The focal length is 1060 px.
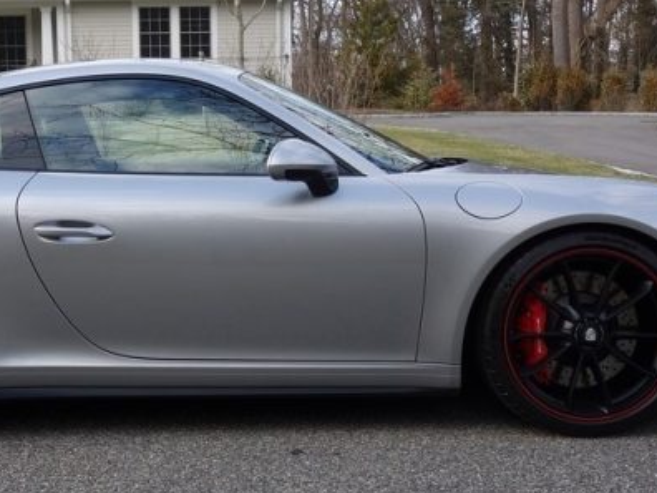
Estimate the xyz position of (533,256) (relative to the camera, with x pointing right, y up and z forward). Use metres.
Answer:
(0.69, -0.03, 3.75)

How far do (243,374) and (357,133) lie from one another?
1.10 meters

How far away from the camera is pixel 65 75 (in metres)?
3.88

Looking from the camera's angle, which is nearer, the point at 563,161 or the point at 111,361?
the point at 111,361

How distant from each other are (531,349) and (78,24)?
2490 cm

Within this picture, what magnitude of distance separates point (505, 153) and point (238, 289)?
501 inches

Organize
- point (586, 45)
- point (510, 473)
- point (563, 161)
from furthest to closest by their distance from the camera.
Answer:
point (586, 45) → point (563, 161) → point (510, 473)

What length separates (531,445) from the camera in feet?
12.4

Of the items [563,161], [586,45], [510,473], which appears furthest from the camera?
[586,45]

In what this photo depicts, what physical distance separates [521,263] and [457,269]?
0.22 m

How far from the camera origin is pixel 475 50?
51.6m

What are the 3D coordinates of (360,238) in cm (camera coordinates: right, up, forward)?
(11, 3, 366)

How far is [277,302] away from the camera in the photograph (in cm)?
364

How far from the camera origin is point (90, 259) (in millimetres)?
3551

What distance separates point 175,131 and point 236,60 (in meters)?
22.4

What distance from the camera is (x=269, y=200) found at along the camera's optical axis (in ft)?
12.0

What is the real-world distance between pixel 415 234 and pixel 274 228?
481 millimetres

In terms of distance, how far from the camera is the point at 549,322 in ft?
12.5

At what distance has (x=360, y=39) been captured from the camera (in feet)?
123

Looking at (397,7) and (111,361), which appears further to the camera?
(397,7)

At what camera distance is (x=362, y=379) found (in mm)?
3746

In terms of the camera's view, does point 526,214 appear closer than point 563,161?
Yes

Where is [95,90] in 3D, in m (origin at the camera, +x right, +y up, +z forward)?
(-0.86, 0.58, 3.86)
